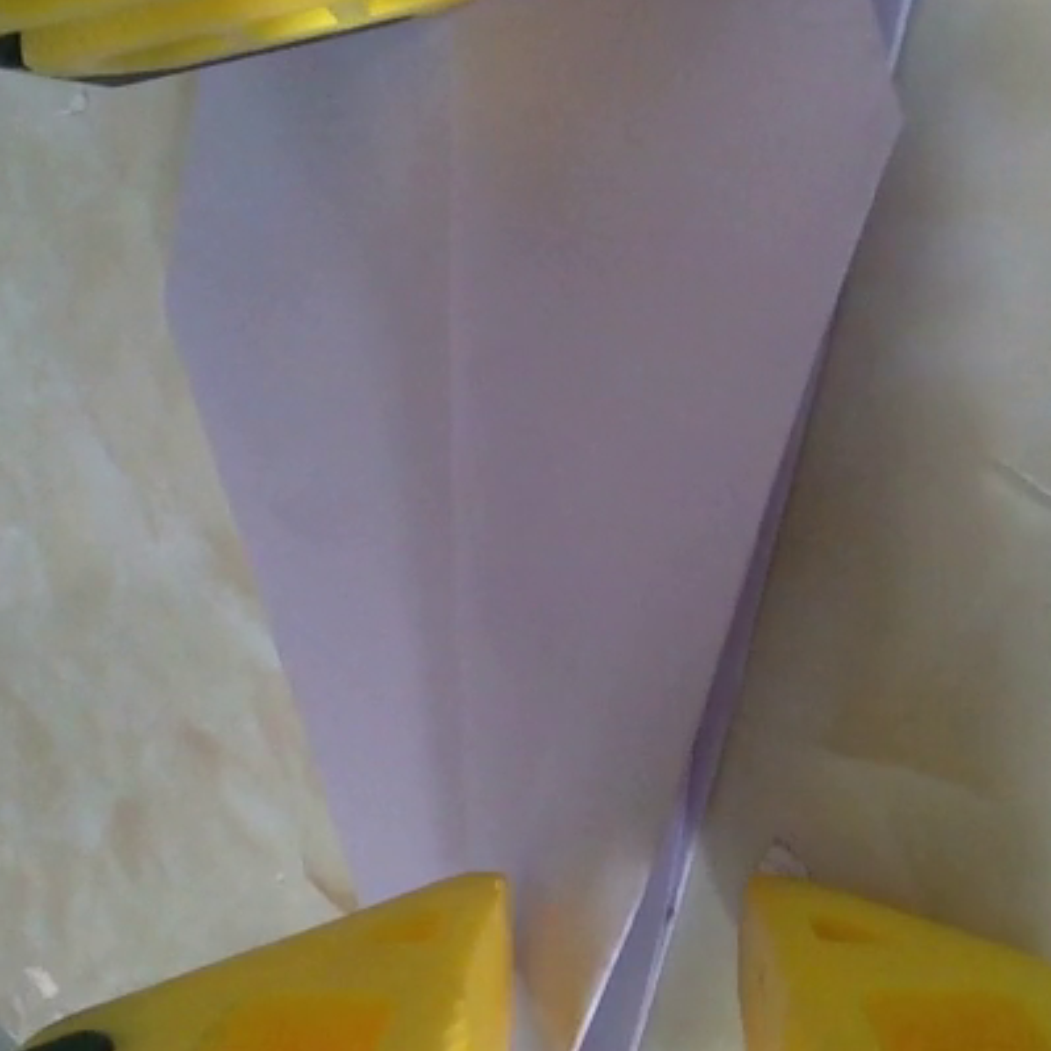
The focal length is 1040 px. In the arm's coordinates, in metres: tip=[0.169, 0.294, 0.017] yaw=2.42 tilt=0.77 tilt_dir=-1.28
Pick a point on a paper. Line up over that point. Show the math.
Paper: pixel (512, 248)
Going straight down, the gripper lands at: (685, 895)
Error right in the image ≈ -0.021 m
Error up in the image ≈ 0.064 m
Image right, in the arm's axes = (cos(yaw), sin(yaw)) = (cos(2.42), sin(2.42)) = (-0.751, 0.661)
Image up, in the arm's axes = (-sin(yaw), cos(yaw)) = (-0.661, -0.751)
Move = error right × image right + error up × image up = -0.021 × (-0.751, 0.661) + 0.064 × (-0.661, -0.751) = (-0.027, -0.062) m
Goal = tip + move = (0.169, 0.294) + (-0.027, -0.062) = (0.142, 0.232) m
Distance to move = √((-0.027)² + (-0.062)²) = 0.068 m
Lined up already (within 0.02 m)? 0.068 ≥ 0.02, so no
